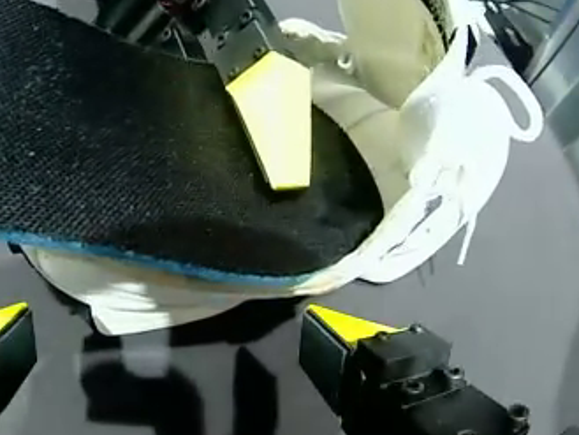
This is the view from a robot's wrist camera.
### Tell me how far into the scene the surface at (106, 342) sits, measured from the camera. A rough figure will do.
About 17 centimetres from the camera.

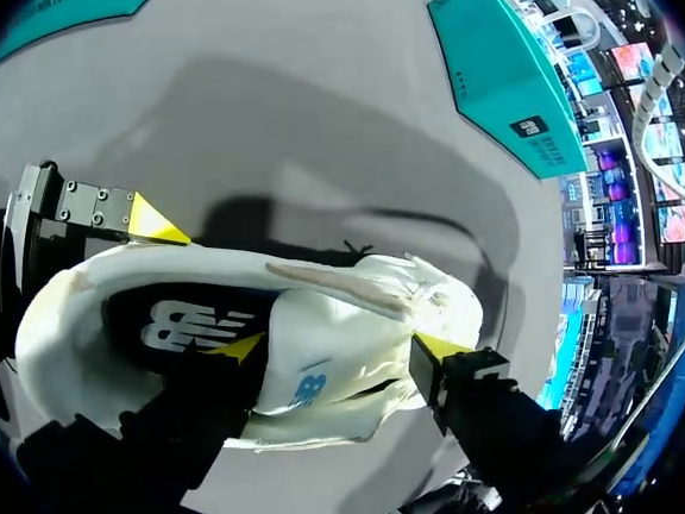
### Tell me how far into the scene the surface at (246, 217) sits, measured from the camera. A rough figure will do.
About 16 centimetres from the camera.

